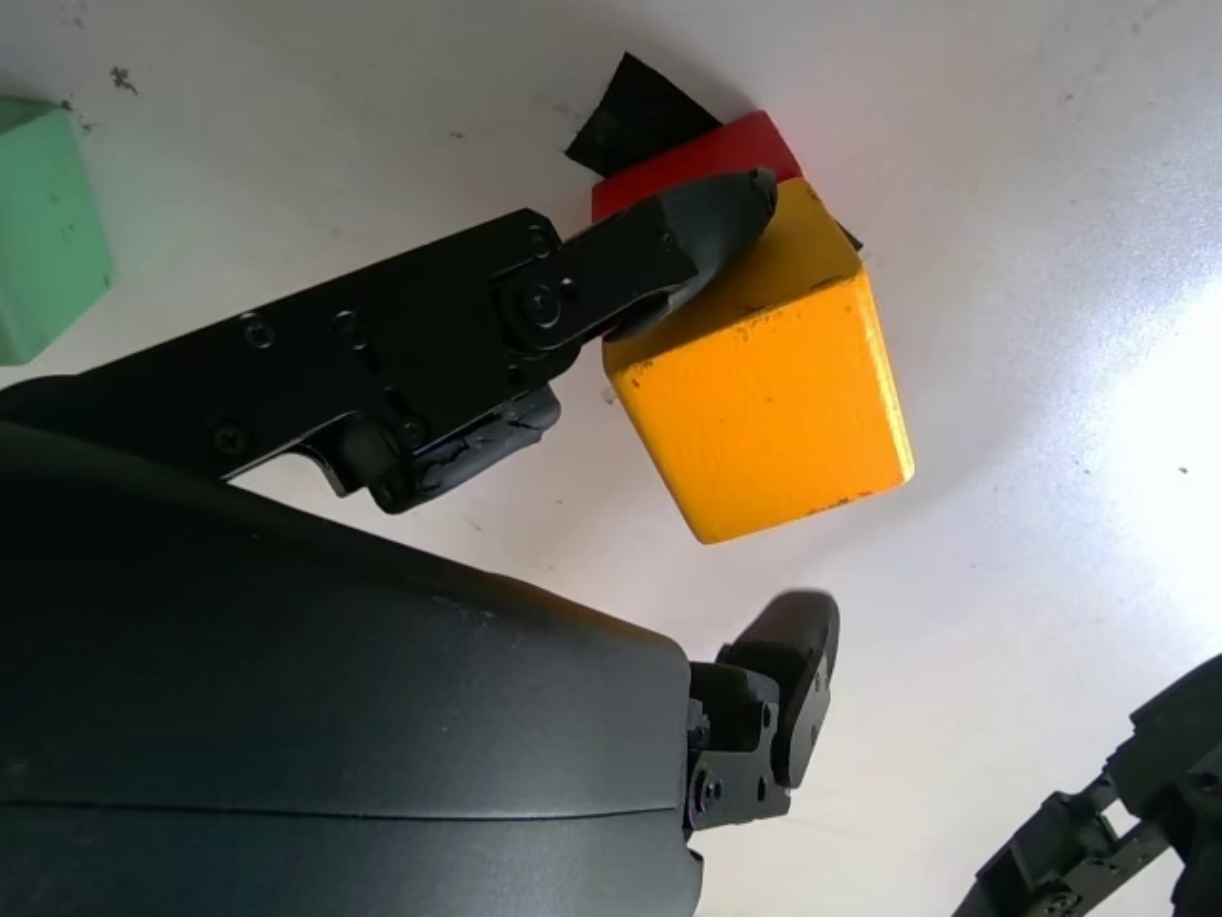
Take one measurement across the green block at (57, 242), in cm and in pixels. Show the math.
Real size ≈ 5.6 cm
Edges: (57, 106), (57, 337)
Apparent size = 337 - 106 = 231 px
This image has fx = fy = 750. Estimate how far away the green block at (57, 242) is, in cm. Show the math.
Depth = focal length · real size / apparent size = 750 · 5.6 / 231 = 18.2 cm
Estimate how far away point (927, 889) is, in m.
0.53
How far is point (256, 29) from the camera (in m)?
0.18
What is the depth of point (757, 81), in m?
0.19
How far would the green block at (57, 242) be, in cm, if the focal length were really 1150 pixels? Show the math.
Depth = focal length · real size / apparent size = 1150 · 5.6 / 231 = 27.9 cm
